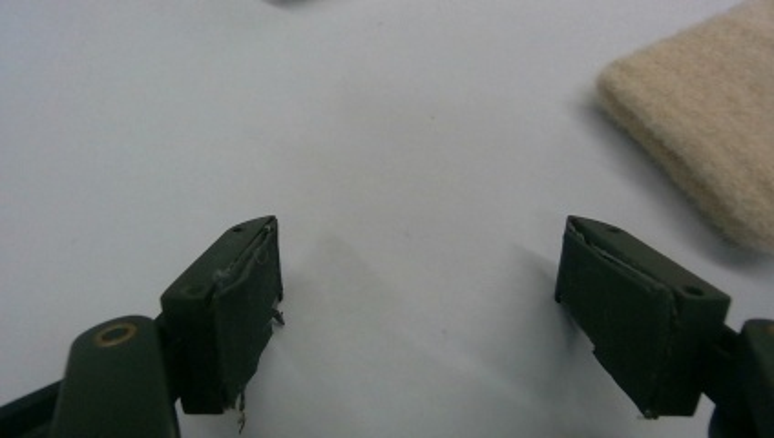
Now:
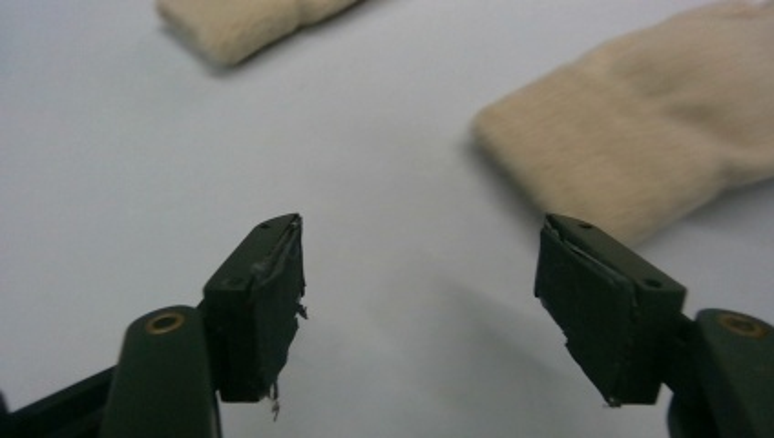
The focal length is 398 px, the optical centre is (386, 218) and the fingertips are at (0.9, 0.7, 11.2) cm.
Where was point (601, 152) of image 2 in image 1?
out of view
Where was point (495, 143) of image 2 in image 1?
[636, 102]
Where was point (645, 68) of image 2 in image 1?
out of view
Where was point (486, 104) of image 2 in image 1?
[618, 58]
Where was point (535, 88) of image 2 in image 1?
[684, 41]
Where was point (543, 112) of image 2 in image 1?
[697, 69]
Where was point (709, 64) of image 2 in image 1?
out of view
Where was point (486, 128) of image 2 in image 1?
[621, 84]
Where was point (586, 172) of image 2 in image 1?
[765, 144]
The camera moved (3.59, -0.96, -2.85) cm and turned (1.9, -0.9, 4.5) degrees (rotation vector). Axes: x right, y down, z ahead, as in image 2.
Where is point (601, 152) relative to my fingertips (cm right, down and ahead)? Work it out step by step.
Match in image 1: out of view, so can't triangulate
Estimated depth ≈ 13.8 cm
Right of the camera = (x - centre x) · depth / focal length = (601 - 386) · 13.8 / 398 = 7.5 cm
Down from the camera = (y - centre y) · depth / focal length = (152 - 218) · 13.8 / 398 = -2.3 cm
From the fingertips = (right, down, depth) - fingertips = (7.5, -2.3, 13.8) - (0.9, 0.7, 11.2) = (6.6, -3.0, 2.6) cm
Is that point where the fingertips would close? no
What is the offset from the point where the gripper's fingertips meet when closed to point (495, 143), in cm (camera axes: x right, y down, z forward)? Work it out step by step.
Match in image 1: (636, 102)
Lens distortion: small
Without the rotation = (636, 102) rotated by (-1.9, 0.9, -4.5) degrees = (633, 96)
Shift in x = 633 - 495 = 138 px
Pixels from centre = 633 - 386 = 247 px
Depth = (focal length · move right - pixels from centre · move ahead) / shift = (398 · 3.59 - 247 · (-2.85)) / 138 = (1428.82 - (-703.95)) / 138 = 2132.77 / 138 = 15.5 cm
Right of the camera = (x - centre x) · depth / focal length = (495 - 386) · 15.5 / 398 = 4.2 cm
Down from the camera = (y - centre y) · depth / focal length = (143 - 218) · 15.5 / 398 = -2.9 cm
From the fingertips = (right, down, depth) - fingertips = (4.2, -2.9, 15.5) - (0.9, 0.7, 11.2) = (3.3, -3.6, 4.3) cm
Is that point where the fingertips would close? no
